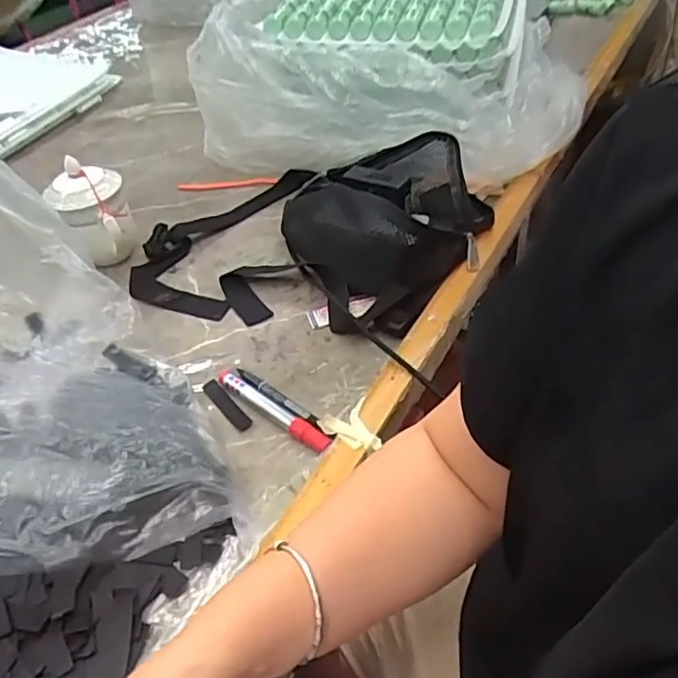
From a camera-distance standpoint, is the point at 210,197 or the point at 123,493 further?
the point at 210,197

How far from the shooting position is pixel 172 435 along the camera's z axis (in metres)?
0.494

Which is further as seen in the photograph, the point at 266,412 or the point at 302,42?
the point at 302,42

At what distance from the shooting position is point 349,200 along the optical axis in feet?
2.247

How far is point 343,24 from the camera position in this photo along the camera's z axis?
0.779 m

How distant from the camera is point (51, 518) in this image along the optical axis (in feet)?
1.445

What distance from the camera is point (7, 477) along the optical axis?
1.521 feet

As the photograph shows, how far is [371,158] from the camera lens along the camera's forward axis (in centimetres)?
74.2

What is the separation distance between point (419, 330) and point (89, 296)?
344mm

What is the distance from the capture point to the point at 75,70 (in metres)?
1.196

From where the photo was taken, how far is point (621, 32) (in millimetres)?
1131

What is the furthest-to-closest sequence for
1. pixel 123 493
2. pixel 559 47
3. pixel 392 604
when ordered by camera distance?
pixel 559 47 > pixel 123 493 > pixel 392 604

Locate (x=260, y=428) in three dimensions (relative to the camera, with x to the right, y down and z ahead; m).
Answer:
(-0.070, 0.080, 0.542)

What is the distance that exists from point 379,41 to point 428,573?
0.632 metres

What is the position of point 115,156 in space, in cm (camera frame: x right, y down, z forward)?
(-37.1, -30.3, 101.5)

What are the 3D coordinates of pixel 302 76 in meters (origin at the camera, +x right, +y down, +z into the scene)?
(-0.044, -0.318, 0.740)

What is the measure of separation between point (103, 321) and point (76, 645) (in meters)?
0.302

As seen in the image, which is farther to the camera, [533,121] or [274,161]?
[274,161]

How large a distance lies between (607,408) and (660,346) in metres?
0.033

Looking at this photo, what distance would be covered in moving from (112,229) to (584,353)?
22.63 inches

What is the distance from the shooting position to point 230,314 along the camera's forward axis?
2.167 feet

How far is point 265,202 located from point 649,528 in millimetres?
694

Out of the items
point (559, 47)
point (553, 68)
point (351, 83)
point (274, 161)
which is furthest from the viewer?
point (559, 47)
